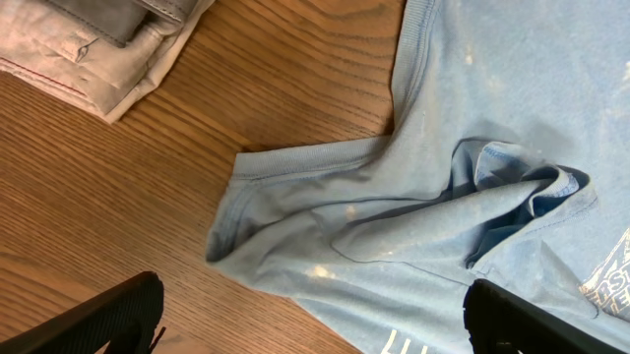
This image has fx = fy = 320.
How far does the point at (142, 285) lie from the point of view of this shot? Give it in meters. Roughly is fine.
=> 0.08 m
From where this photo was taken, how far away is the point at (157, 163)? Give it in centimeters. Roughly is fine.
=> 22 cm
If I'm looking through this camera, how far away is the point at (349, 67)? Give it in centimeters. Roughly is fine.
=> 21 cm
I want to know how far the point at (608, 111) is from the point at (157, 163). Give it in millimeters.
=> 316 mm
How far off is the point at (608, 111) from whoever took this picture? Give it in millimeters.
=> 219 mm
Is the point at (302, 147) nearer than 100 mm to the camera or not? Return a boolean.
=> false
